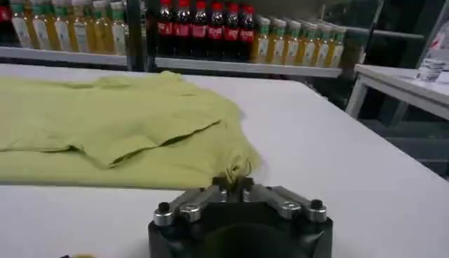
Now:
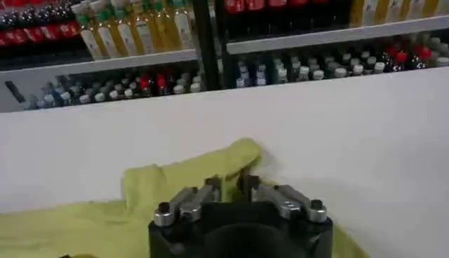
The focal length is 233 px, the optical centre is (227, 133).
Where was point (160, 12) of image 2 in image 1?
[99, 19]
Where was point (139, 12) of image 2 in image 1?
[79, 15]
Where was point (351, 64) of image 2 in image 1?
hidden
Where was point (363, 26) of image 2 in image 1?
[257, 63]
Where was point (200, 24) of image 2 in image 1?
[132, 39]
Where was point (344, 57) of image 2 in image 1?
hidden
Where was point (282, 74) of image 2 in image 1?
hidden
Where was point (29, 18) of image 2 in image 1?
out of view
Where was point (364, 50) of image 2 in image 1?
hidden
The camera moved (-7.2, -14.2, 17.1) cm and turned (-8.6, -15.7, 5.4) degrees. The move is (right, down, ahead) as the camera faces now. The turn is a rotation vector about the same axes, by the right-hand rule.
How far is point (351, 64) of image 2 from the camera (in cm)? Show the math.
Match in image 1: hidden, so can't triangulate
Depth by eye ≈ 84.3 cm
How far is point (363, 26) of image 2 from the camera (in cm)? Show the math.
Match in image 1: (257, 63)
Lens distortion: small
Without the rotation = (257, 63) rotated by (8.6, 15.7, -5.4) degrees = (321, 9)
Shift in x = 321 - 363 = -42 px
Pixels from centre = 321 - 227 = 94 px
Depth = (focal length × move right - pixels from centre × move ahead) / shift = (233 × (-7.2) - 94 × 17.1) / (-42) = (-1677.6 - 1607.4) / (-42) = -3285 / (-42) = 78.2 cm
